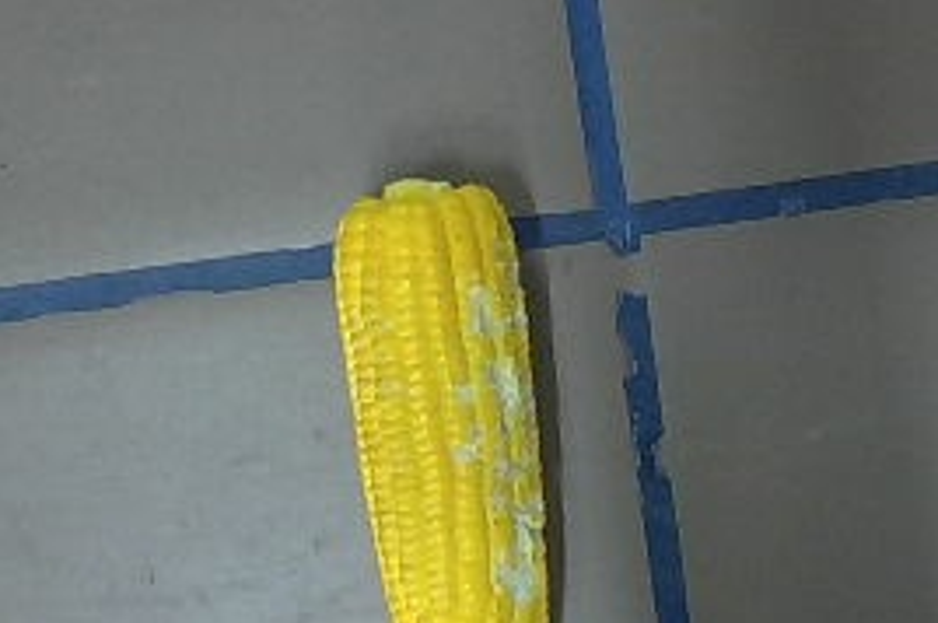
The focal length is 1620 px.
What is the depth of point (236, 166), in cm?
47.5
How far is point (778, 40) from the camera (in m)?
0.48
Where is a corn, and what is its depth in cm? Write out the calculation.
Location: (432, 309)
Edge pixels: (367, 514), (545, 494)
Apparent size = √((545 − 367)² + (514 − 494)²) = 179 px
Physical size ≈ 4.9 cm
Distance = focal length × physical size / apparent size = 1620 × 4.9 / 179 = 44.3 cm
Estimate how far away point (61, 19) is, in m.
0.47
